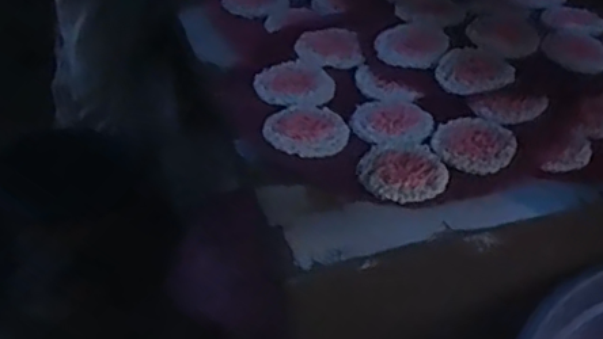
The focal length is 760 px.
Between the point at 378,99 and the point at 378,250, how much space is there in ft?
0.750

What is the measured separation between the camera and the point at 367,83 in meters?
0.801

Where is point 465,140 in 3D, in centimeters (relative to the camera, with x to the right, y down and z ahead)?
(15.5, -2.8, 70.9)

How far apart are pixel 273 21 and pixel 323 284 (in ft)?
1.428

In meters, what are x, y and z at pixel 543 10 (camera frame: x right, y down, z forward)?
(0.303, -0.200, 0.929)

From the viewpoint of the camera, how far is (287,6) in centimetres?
96.0

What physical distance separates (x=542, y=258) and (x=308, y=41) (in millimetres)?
376

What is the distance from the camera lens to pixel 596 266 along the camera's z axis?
2.129 ft

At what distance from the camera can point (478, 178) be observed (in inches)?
26.46

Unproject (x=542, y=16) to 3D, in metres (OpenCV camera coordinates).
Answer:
(0.294, -0.187, 0.908)

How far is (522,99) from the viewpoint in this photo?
758mm

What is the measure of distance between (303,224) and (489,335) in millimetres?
188

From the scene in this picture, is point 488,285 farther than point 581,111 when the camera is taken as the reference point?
No

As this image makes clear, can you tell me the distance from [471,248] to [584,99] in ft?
0.845

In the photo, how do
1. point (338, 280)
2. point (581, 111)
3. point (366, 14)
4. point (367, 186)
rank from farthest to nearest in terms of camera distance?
point (366, 14), point (581, 111), point (367, 186), point (338, 280)

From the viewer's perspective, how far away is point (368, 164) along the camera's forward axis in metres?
0.685

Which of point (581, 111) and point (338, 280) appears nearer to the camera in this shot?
point (338, 280)

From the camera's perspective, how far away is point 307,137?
71.6 cm

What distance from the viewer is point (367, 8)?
0.905 m

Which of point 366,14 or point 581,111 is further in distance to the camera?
point 366,14

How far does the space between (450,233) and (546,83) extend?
0.261m

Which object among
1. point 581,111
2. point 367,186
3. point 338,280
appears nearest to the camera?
point 338,280

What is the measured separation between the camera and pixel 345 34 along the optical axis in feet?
2.832
